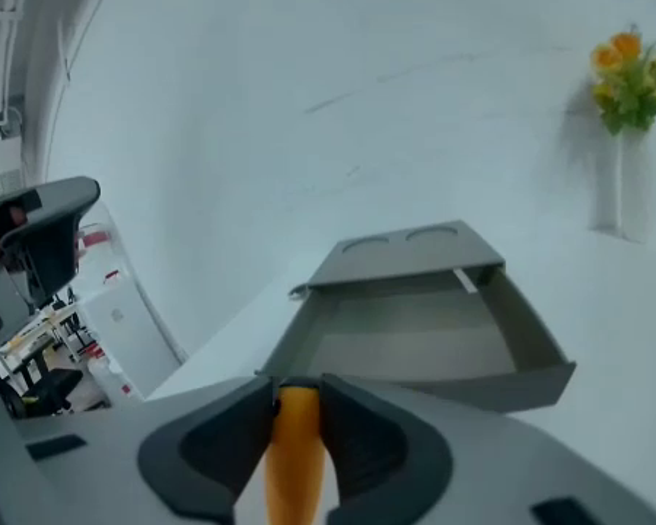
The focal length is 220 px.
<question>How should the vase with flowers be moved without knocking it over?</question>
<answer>Grip the vase gently around its body and keep it upright.</answer>
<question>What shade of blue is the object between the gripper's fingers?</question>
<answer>Orange</answer>
<question>depth from camera for the grey container near (413,321)
Tell me briefly.</question>
<answer>Roughly 0.258 m.</answer>
<question>How much is the distance from the grey container near (413,321) to pixel (293,145)? Tell me briefly.</question>
<answer>That's roughly 0.370 m.</answer>
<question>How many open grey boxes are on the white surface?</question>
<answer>There is one open grey box.</answer>
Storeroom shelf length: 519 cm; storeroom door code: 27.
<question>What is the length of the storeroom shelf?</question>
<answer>519 cm</answer>
